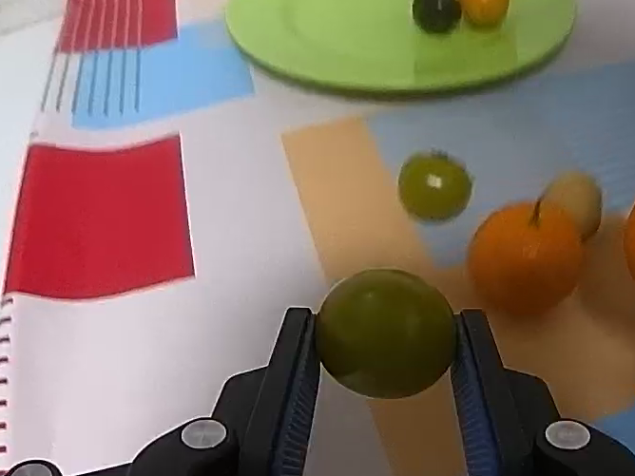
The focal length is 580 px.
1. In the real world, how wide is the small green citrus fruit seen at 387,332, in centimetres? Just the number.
2.7
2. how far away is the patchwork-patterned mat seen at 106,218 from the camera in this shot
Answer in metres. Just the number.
0.240
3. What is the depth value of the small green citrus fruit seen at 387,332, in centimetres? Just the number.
10.5
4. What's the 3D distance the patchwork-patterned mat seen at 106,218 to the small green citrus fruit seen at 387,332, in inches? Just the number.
7.2
